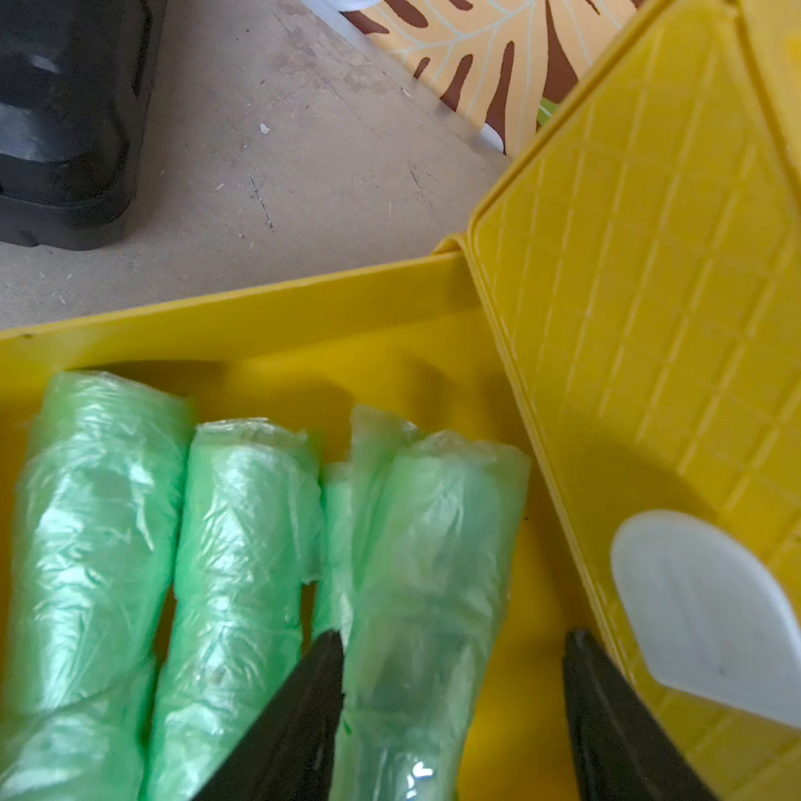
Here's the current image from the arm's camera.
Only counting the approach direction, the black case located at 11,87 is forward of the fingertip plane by 11 centimetres.
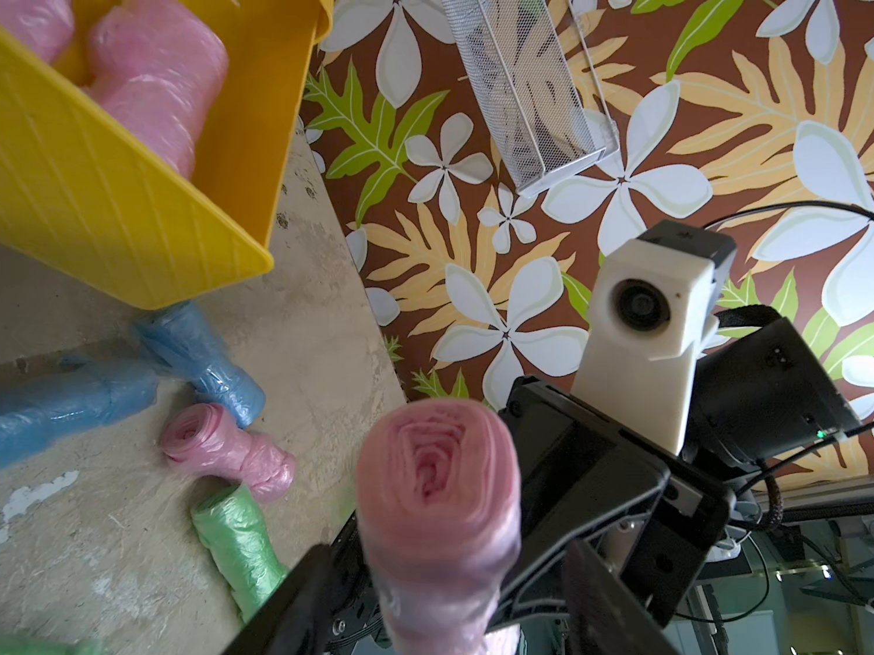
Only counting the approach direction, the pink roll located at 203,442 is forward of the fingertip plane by 15 centimetres.
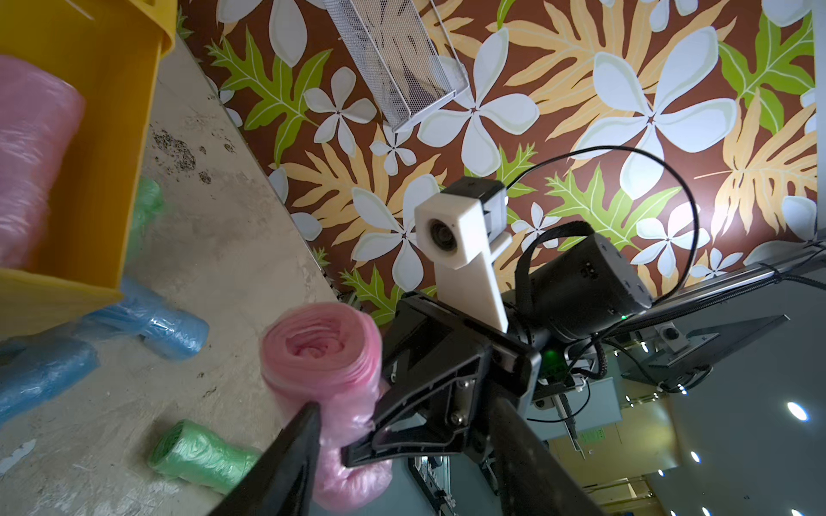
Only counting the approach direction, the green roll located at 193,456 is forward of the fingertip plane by 10 centimetres.
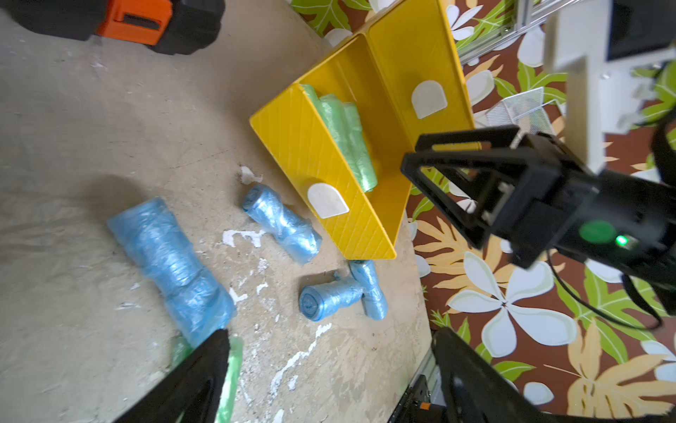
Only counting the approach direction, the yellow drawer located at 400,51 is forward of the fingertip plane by 24 centimetres.
